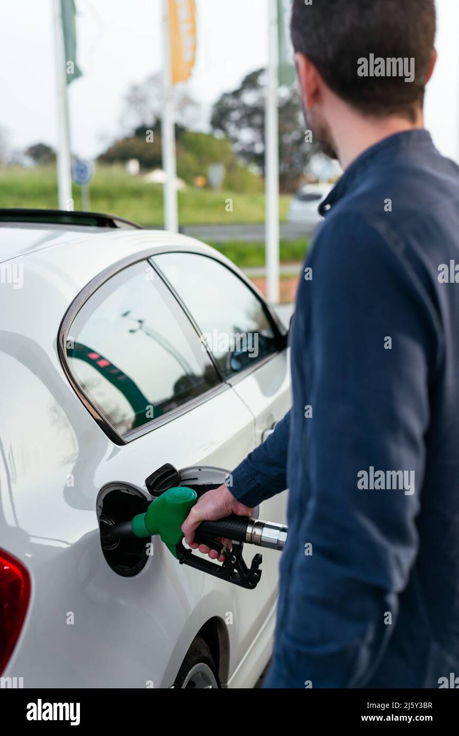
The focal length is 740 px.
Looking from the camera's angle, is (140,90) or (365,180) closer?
(365,180)

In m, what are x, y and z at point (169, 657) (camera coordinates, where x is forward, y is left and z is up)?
(1.76, 0.14, -0.69)

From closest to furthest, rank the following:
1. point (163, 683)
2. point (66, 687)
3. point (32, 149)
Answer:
point (66, 687), point (163, 683), point (32, 149)

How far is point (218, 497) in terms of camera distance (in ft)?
5.48

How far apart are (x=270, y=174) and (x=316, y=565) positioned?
11.5 metres

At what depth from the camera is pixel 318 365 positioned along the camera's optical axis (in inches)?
42.0

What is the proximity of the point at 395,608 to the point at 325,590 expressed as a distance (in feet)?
0.35

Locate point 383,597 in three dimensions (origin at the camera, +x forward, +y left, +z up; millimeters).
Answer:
(1028, -214, -319)

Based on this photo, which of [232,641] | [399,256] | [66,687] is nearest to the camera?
[399,256]

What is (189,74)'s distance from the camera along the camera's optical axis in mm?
10867

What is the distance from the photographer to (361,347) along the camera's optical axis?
40.4 inches

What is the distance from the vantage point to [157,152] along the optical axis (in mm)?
38281

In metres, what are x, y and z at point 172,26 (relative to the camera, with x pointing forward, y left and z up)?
(10.54, 0.81, 4.87)

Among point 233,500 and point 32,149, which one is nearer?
point 233,500

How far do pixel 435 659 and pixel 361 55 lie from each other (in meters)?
0.94

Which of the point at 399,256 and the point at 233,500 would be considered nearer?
the point at 399,256

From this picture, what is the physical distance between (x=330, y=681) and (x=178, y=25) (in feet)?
35.8

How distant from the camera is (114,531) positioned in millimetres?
1698

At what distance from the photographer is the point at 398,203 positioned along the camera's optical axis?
1.06 meters

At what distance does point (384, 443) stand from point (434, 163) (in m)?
0.46

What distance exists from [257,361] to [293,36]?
2.17 m

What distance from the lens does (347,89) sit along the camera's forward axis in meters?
1.14
